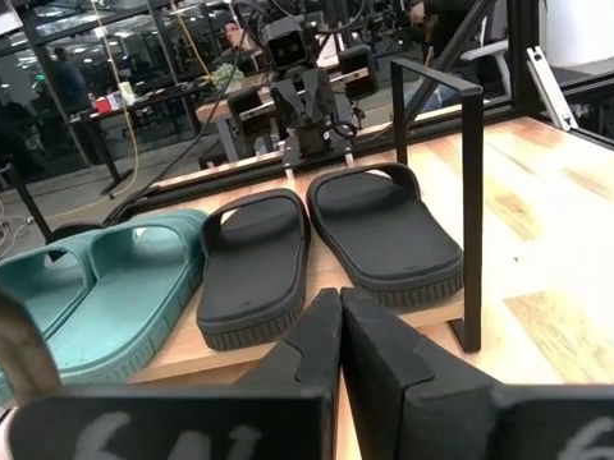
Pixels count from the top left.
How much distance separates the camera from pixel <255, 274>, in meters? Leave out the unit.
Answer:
0.318
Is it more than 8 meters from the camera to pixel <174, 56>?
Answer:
Nope
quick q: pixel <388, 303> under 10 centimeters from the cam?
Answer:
Nope
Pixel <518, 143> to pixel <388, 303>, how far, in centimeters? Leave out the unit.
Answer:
46.7
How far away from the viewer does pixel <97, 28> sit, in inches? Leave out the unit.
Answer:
167.8
